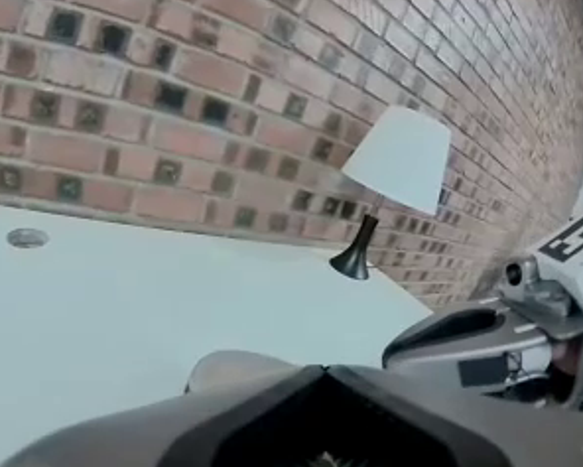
<question>What's the spatial distance between pixel column 172, row 268 and pixel column 44, row 162? Measure in inches. Round it. Answer in a sentence.</question>
<answer>A string stretched from pixel column 172, row 268 to pixel column 44, row 162 would measure 10 inches.</answer>
<question>So how far away from us is pixel column 172, row 268 in this picture? Measure in inches. Round it. Answer in a sentence.</question>
<answer>Looking through the camera, pixel column 172, row 268 is about 17 inches away.</answer>
<question>How do pixel column 148, row 200 and pixel column 44, row 162 compare, which is closer to the camera? Answer in a sentence.</question>
<answer>Of pixel column 148, row 200 and pixel column 44, row 162, the lower depth value goes to pixel column 44, row 162.</answer>
<question>I'd like the distance from the camera to pixel column 422, row 217. Measure in inches. Round it. Answer in a sentence.</question>
<answer>The camera is separated from pixel column 422, row 217 by 35 inches.</answer>
<question>Where along the depth axis is pixel column 292, row 85, counting from the camera? Measure in inches. Round it. Answer in a sentence.</question>
<answer>Along the camera's viewing axis, pixel column 292, row 85 is 20 inches out.</answer>
<question>Range to pixel column 148, row 278? Measure in inches. Round it. Answer in a sentence.</question>
<answer>The estimated depth of pixel column 148, row 278 from the camera is 15 inches.</answer>
